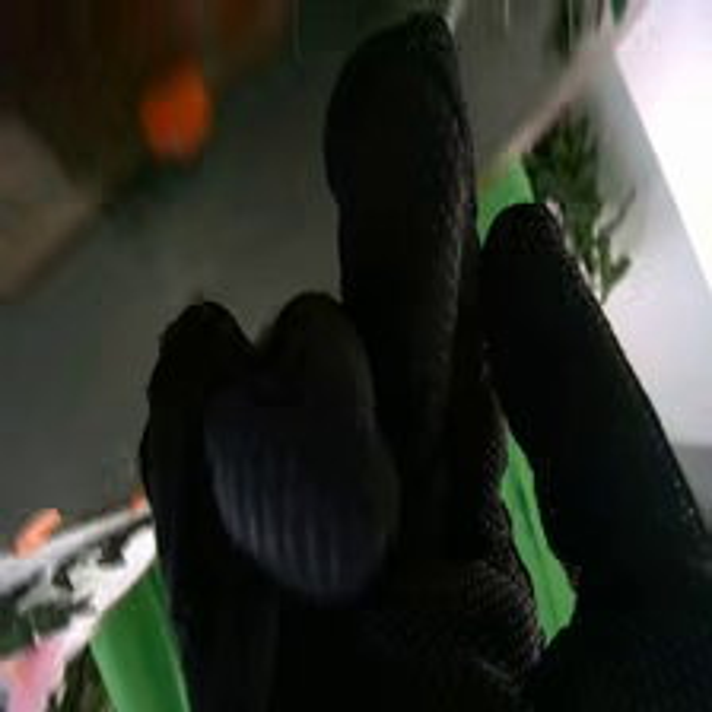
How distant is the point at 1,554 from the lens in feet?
0.444

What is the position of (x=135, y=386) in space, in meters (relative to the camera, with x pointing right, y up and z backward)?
(-0.084, -0.007, -0.133)

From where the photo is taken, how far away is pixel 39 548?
0.153 metres

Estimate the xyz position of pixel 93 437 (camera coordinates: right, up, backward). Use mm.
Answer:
(-99, -17, -132)

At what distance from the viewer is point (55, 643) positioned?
270mm

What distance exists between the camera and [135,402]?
0.459 ft

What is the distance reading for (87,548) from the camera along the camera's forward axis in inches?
7.75

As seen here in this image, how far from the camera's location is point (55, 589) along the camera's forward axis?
0.201 meters

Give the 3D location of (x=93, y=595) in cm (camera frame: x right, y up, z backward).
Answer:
(-20.5, -10.5, -27.4)

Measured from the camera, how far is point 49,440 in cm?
11.6

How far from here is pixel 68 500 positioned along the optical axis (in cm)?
14.7

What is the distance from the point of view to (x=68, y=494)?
0.474 ft
